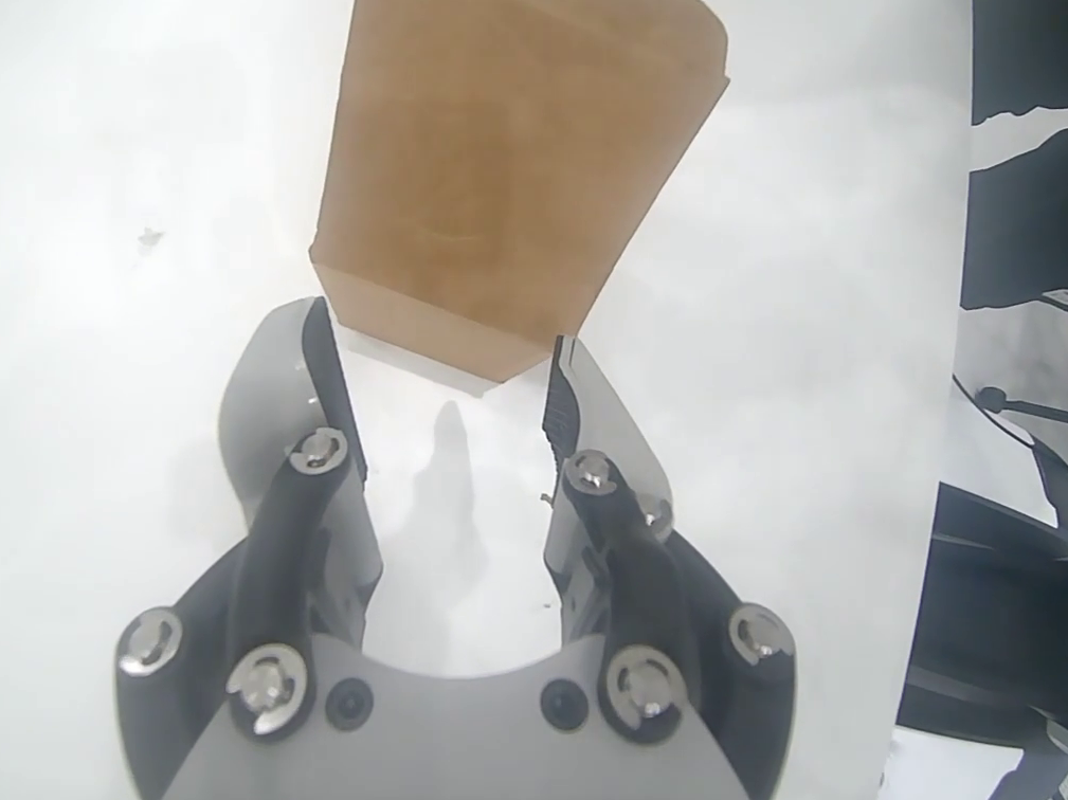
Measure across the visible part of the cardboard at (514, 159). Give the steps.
Physical span ≈ 7.2 cm
Endpoints: (341, 87), (645, 214)
Apparent span = √((645 - 341)² + (214 - 87)²) = 329 px
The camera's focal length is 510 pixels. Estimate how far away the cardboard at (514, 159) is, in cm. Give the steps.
Depth = focal length · physical span / apparent span = 510 · 7.2 / 329 = 11.2 cm
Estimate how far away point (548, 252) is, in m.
0.122
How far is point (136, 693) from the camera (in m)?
0.064
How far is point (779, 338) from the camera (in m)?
0.262
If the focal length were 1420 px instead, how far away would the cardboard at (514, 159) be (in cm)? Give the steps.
Depth = focal length · physical span / apparent span = 1420 · 7.2 / 329 = 31.1 cm
